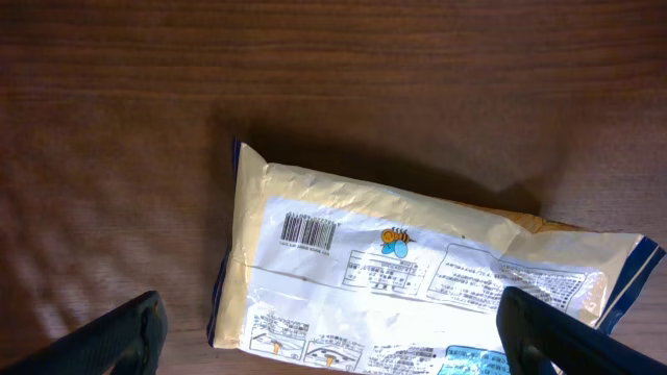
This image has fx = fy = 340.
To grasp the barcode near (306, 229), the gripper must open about 14 millimetres.
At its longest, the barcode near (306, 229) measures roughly 24 millimetres.
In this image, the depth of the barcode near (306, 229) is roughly 164 millimetres.
